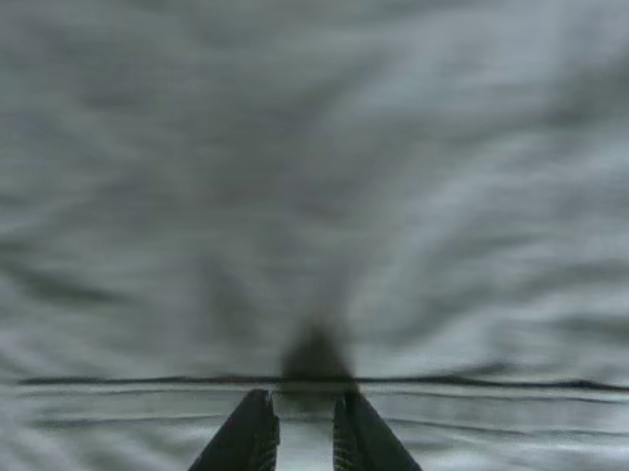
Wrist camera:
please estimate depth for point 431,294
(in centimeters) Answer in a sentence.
From where the picture was taken, point 431,294 is about 11.0 cm away.
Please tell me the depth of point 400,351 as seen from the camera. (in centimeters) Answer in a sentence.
Point 400,351 sits 11.6 cm from the camera.
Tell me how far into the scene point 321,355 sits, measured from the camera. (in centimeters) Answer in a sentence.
The distance between the lens and point 321,355 is 11.6 cm.
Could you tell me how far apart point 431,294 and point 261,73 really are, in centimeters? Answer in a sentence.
Point 431,294 and point 261,73 sit about 5.9 cm from each other.
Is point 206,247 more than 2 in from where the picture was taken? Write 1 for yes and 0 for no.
1
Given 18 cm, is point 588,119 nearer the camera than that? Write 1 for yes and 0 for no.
1
